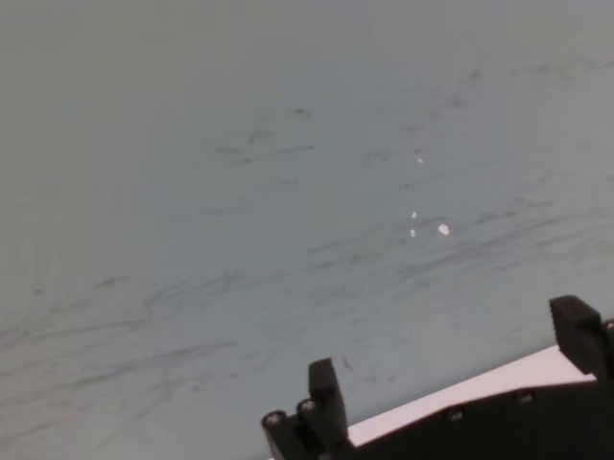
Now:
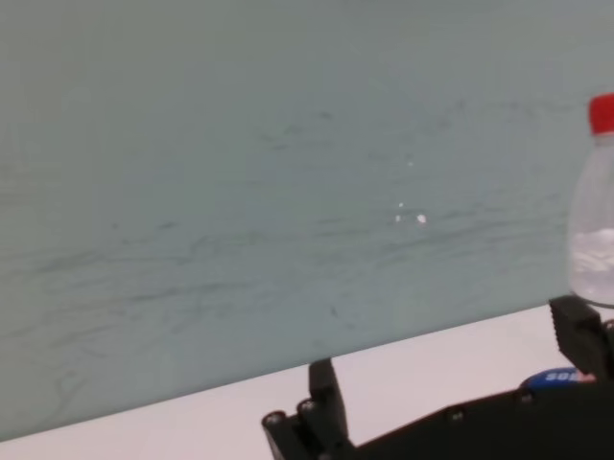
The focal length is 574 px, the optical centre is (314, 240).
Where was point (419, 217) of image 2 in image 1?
[441, 227]
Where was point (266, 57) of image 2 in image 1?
[213, 46]
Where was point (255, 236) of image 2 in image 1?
[229, 279]
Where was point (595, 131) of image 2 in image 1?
out of view
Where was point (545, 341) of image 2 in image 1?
out of view
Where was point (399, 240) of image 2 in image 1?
[419, 260]
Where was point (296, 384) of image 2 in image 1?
out of view
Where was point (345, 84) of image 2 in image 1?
[323, 69]
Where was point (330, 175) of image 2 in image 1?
[318, 189]
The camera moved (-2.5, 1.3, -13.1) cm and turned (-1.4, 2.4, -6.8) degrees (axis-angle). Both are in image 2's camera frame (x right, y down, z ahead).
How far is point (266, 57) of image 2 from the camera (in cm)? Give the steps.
Match in image 1: (213, 46)
Lens distortion: small
With the camera's turn undone = (213, 46) rotated by (1.4, -2.4, 6.8) degrees = (212, 16)
Shift in x = 212 - 266 = -54 px
Pixels from centre = 212 - 314 = -102 px
Depth = (focal length * move right - pixels from centre * move ahead) / shift = (574 * (-2.5) - (-102) * (-13.1)) / (-54) = (-1435 - 1336.2) / (-54) = -2771.2 / (-54) = 51.3 cm
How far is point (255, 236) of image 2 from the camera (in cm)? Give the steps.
Match in image 1: (229, 279)
Lens distortion: small
With the camera's turn undone = (229, 279) rotated by (1.4, -2.4, 6.8) degrees = (201, 253)
Shift in x = 201 - 255 = -54 px
Pixels from centre = 201 - 314 = -113 px
Depth = (focal length * move right - pixels from centre * move ahead) / shift = (574 * (-2.5) - (-113) * (-13.1)) / (-54) = (-1435 - 1480.3) / (-54) = -2915.3 / (-54) = 54.0 cm
